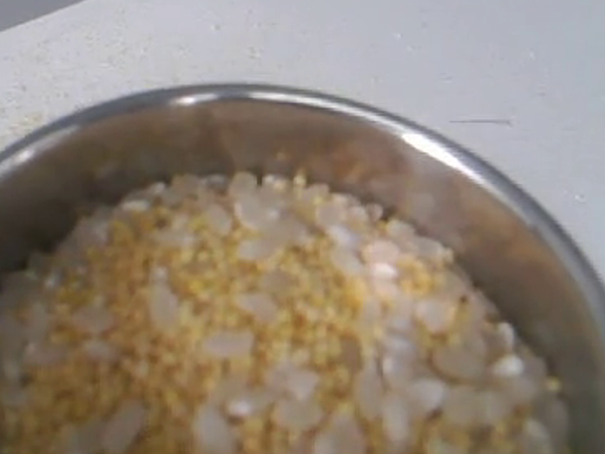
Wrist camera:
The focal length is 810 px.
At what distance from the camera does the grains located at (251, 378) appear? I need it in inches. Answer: Approximately 4 in
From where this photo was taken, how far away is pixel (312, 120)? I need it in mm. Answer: Approximately 103 mm
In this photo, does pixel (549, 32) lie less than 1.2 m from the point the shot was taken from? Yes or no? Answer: Yes
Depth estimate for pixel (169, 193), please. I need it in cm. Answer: Approximately 11 cm
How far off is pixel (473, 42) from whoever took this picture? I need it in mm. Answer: Approximately 544 mm
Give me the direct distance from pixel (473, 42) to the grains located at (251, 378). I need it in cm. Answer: Approximately 49 cm
